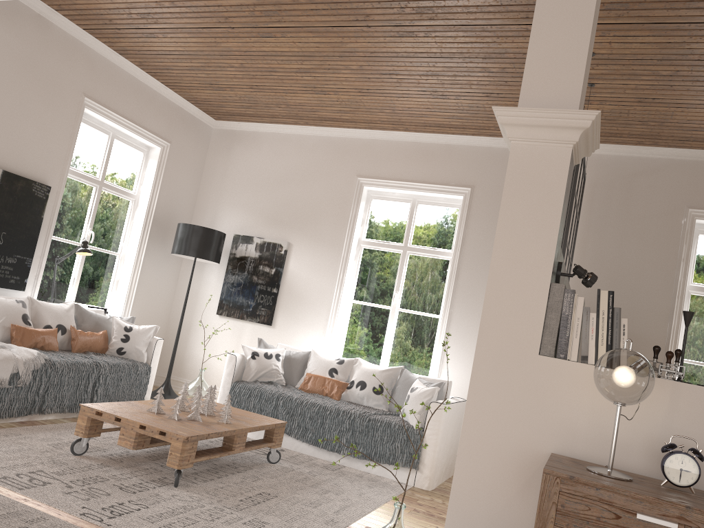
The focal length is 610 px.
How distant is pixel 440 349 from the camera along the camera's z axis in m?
5.74

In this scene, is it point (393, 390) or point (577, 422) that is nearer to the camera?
point (577, 422)

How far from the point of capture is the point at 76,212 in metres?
5.77

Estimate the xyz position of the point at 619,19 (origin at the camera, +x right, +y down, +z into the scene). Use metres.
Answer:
(1.55, -1.42, 3.54)

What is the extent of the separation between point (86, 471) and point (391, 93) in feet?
12.2

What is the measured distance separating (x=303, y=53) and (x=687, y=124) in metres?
3.03

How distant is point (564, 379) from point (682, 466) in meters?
0.45

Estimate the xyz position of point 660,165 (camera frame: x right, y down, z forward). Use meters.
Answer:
(2.69, -0.86, 5.32)

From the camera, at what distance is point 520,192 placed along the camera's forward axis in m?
2.36

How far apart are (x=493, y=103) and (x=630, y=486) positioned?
3.85 metres

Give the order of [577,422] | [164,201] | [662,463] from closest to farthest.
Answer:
[662,463]
[577,422]
[164,201]

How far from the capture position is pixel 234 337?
21.5 ft

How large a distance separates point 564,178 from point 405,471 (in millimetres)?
2920

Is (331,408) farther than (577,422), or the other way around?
(331,408)

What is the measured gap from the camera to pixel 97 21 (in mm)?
4986

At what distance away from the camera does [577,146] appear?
7.68 ft

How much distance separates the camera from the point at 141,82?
6.01 metres

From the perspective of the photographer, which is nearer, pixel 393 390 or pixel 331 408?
pixel 331 408

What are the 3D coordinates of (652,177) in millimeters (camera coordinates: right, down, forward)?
(2626, -759, 5323)

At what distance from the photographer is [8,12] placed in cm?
466

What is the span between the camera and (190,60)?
5.43m

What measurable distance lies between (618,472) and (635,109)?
141 inches

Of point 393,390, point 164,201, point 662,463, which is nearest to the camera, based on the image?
point 662,463
